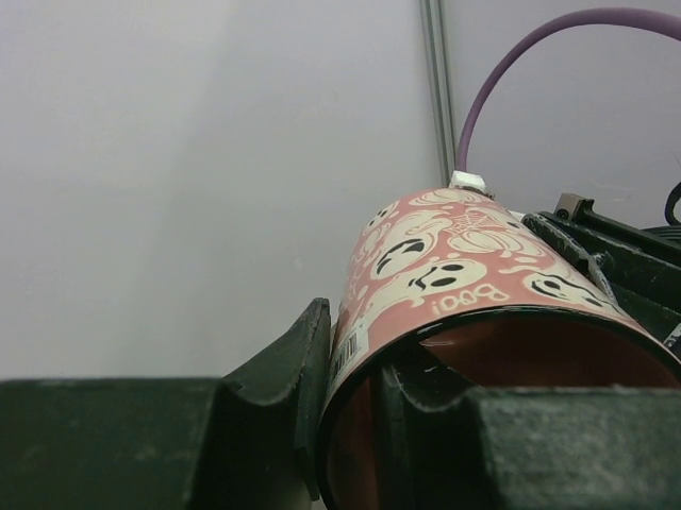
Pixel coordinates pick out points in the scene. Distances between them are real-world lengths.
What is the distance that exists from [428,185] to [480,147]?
0.434 feet

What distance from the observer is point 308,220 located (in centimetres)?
68.5

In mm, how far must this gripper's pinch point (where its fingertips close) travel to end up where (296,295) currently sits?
572

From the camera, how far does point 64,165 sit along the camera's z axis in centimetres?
42.9

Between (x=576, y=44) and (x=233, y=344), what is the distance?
69.7cm

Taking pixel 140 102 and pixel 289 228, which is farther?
pixel 289 228

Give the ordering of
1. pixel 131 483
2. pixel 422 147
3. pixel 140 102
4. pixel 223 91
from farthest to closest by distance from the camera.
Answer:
pixel 422 147 → pixel 223 91 → pixel 140 102 → pixel 131 483

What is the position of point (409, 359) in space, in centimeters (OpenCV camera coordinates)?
(1.4, 2.2, 8.9)

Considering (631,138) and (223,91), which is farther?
(631,138)

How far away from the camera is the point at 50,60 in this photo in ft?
1.313

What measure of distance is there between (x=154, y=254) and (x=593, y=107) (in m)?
0.690

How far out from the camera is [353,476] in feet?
0.372

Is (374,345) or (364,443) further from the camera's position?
(364,443)

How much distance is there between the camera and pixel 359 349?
0.315ft

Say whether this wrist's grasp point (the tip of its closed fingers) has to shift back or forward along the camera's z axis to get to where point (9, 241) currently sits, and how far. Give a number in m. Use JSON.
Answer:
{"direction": "forward", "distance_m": 0.263}

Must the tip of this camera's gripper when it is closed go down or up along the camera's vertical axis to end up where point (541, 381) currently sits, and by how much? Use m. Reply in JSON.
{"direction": "down", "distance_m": 0.025}

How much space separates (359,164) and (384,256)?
625 mm

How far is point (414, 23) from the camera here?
73.8 centimetres

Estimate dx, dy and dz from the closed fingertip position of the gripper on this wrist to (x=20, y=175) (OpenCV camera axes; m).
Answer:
(-0.323, -0.098, 0.257)

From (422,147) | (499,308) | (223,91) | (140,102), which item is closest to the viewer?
(499,308)

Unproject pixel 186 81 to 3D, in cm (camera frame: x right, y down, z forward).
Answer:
(-19.0, -20.9, 49.3)

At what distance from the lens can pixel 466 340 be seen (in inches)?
6.23

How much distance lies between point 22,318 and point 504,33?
78.6cm

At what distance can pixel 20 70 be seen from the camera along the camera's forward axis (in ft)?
1.269

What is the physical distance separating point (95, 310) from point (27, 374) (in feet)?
0.305

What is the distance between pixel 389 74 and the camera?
2.392 ft

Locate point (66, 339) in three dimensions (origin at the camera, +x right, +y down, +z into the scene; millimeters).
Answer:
(-321, 96, 472)
